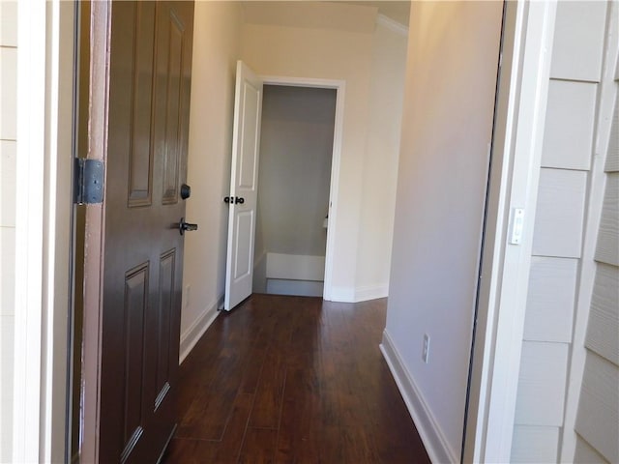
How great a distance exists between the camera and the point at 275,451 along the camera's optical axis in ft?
5.40

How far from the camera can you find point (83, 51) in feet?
3.86

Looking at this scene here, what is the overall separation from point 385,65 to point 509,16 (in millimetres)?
3334

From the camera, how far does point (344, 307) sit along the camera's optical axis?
12.7ft

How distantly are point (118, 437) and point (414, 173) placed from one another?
1.86m

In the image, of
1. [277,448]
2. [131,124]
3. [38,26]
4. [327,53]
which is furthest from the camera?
[327,53]

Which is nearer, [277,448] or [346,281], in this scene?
[277,448]

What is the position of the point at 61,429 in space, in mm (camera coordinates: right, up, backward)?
(-572, -456, -916)

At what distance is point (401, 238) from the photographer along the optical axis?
8.05 feet

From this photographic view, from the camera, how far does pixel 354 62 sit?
3.87m

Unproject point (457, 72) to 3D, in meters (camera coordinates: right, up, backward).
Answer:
(0.62, 0.66, -1.65)

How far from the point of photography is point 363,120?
12.9 feet

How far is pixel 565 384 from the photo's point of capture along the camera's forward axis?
105cm

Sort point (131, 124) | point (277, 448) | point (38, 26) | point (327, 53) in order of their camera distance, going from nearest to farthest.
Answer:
point (38, 26) < point (131, 124) < point (277, 448) < point (327, 53)

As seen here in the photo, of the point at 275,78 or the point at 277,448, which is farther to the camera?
the point at 275,78

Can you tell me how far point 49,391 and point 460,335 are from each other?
1.26 meters

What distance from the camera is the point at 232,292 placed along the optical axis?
350cm

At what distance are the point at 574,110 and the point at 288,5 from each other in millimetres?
3273

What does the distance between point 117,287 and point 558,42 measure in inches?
49.8

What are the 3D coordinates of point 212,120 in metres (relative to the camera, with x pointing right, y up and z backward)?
(-0.70, 0.80, -2.84)

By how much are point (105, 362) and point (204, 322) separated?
6.67ft

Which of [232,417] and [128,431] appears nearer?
[128,431]

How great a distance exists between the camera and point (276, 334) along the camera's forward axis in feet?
9.88
